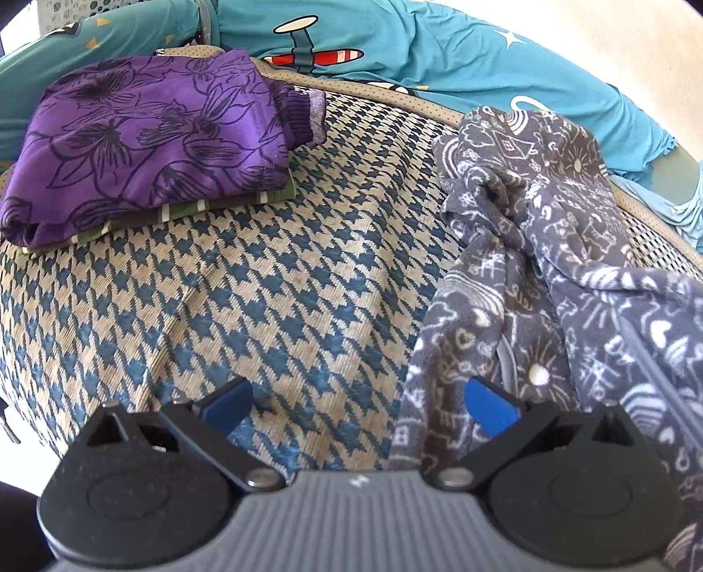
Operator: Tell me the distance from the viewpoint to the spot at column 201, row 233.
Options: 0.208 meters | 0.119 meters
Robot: 0.208 meters
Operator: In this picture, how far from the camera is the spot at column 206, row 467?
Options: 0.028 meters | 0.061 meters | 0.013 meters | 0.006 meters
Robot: 0.061 meters
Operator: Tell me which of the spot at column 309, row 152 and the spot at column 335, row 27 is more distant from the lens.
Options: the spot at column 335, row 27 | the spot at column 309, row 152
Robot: the spot at column 335, row 27
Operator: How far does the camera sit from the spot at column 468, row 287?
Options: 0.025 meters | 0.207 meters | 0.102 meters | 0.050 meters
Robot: 0.207 meters
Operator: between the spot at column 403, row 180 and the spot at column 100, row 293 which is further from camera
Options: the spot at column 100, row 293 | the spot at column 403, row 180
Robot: the spot at column 403, row 180
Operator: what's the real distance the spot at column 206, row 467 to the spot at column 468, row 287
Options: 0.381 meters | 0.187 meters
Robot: 0.187 meters
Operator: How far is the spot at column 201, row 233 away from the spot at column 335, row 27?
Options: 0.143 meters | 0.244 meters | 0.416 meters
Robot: 0.416 meters
